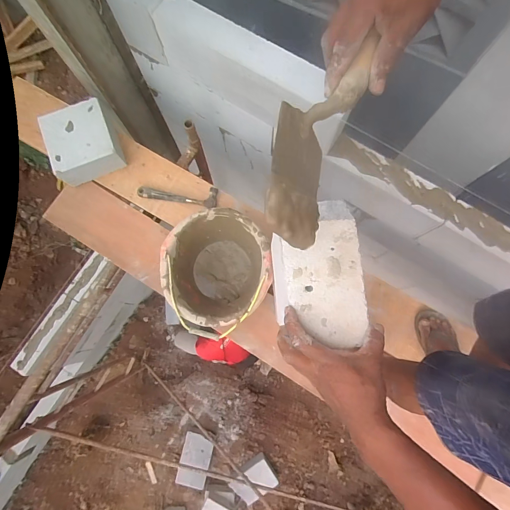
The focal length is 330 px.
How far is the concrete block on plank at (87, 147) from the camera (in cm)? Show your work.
Edge pixels: (68, 105), (94, 180)
Actual span across the line of sight ≈ 25.2 cm
Apparent span = √((94 - 68)² + (180 - 105)²) = 79 px
Distance from the camera = focal length · actual span / apparent span = 330 · 25.2 / 79 = 105.3 cm
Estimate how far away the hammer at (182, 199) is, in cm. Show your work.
Edge pixels: (138, 195), (218, 195)
Actual span across the line of sight ≈ 25.9 cm
Apparent span = 218 - 138 = 80 px
Distance from the camera = focal length · actual span / apparent span = 330 · 25.9 / 80 = 106.8 cm
